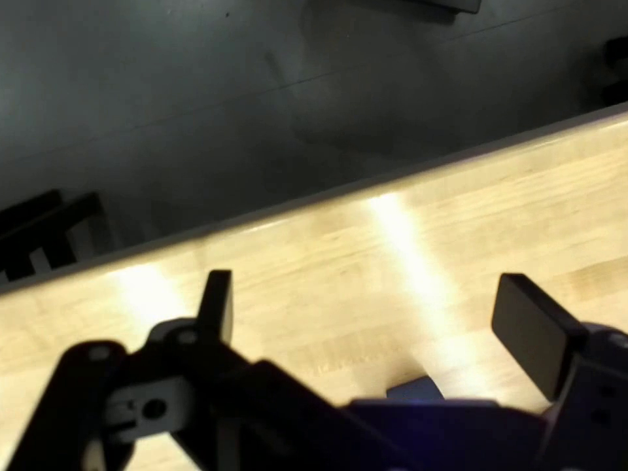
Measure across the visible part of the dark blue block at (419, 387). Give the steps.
Physical size ≈ 3.7 cm
Endpoints: (387, 389), (438, 387)
Apparent size = √((438 - 387)² + (389 - 387)²) = 51 px
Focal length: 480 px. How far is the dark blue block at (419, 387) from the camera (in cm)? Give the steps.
Depth = focal length · physical size / apparent size = 480 · 3.7 / 51 = 34.8 cm
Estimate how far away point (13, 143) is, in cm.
127.8
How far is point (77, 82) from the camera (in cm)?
124.7
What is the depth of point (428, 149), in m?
1.344
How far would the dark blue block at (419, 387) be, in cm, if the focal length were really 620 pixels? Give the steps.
Depth = focal length · physical size / apparent size = 620 · 3.7 / 51 = 45.0 cm
